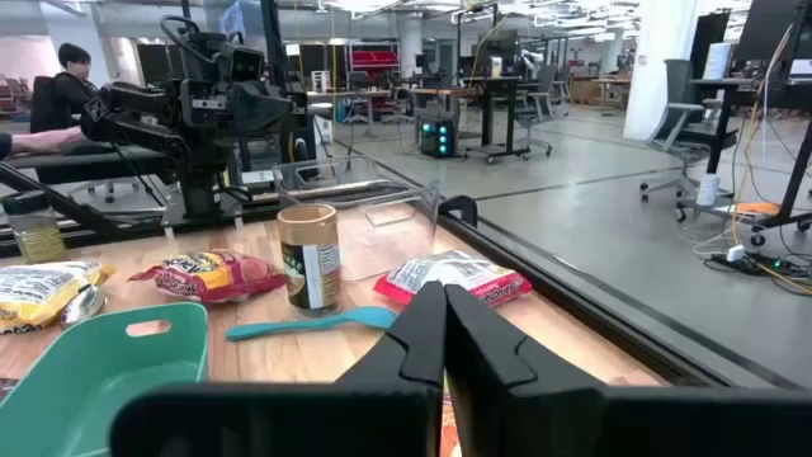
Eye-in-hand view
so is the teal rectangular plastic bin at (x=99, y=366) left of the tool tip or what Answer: yes
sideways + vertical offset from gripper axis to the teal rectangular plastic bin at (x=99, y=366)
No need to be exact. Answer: 26 centimetres left; 17 centimetres down
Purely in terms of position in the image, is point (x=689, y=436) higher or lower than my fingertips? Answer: lower
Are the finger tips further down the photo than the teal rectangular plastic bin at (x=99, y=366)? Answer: no
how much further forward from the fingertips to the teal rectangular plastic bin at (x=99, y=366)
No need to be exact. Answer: 18 centimetres
